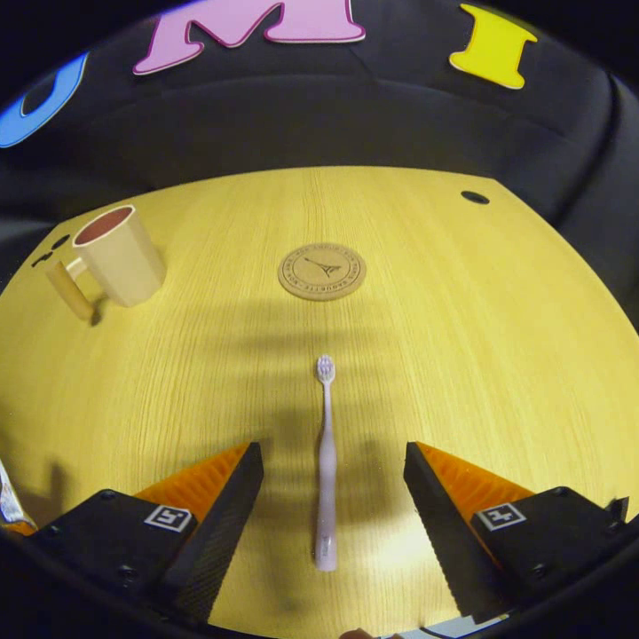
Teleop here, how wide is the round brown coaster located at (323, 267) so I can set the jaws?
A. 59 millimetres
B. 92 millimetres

B

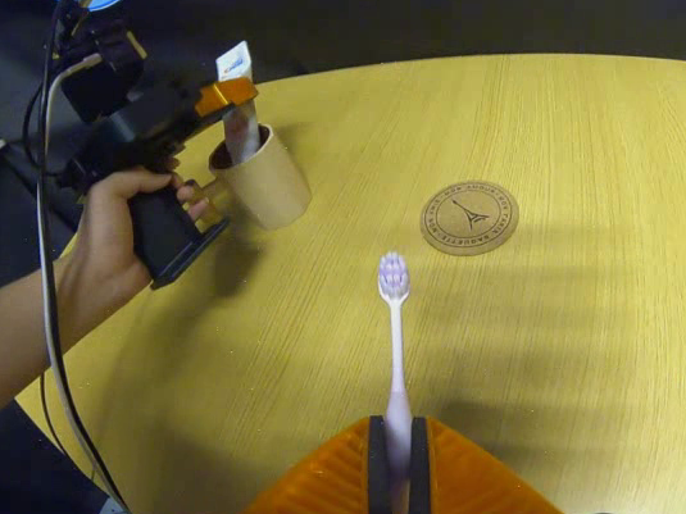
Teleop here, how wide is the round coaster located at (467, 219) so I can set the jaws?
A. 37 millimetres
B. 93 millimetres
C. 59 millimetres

B

